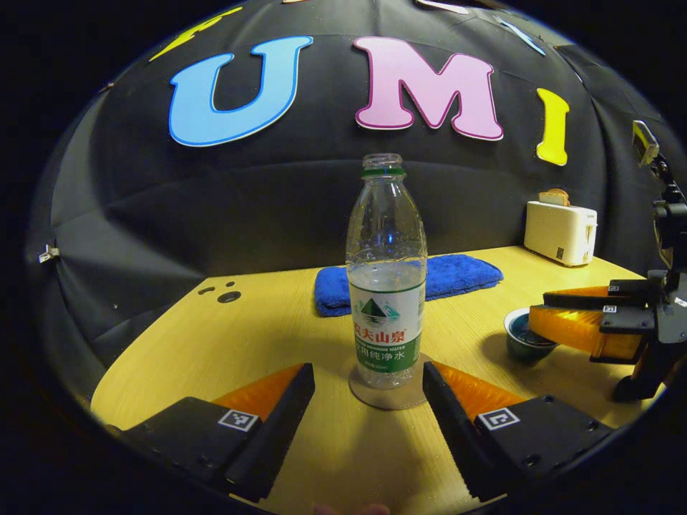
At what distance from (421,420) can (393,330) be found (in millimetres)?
106

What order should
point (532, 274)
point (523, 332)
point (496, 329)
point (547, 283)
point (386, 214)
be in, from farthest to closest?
point (532, 274)
point (547, 283)
point (496, 329)
point (523, 332)
point (386, 214)

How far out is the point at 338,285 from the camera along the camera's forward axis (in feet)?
1.328

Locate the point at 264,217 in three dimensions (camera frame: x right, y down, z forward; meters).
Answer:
(-0.167, -0.096, 0.461)

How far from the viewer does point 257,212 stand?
1.490 ft

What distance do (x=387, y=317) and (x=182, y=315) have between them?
1.378ft

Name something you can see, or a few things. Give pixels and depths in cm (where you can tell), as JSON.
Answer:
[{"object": "uncapped clear water bottle", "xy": [384, 286]}, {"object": "white toaster", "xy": [560, 230], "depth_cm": 38.3}, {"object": "wooden table", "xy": [247, 336], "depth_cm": 30.7}, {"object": "round coaster", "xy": [390, 398], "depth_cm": 17.7}, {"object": "small teacup", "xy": [522, 345], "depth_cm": 16.3}]

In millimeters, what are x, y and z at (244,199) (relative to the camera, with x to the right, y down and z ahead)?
(-207, -134, 436)

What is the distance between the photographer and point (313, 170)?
1.373ft

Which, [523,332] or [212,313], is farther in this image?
[212,313]

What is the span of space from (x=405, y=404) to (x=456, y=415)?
0.395ft

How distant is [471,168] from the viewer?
1.419 feet

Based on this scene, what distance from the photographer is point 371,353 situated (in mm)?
179

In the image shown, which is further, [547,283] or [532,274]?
[532,274]

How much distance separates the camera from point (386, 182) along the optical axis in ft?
0.470

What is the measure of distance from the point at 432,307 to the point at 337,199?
0.293 m

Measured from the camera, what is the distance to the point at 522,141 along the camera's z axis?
38.6 cm

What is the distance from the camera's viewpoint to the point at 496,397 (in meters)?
0.075
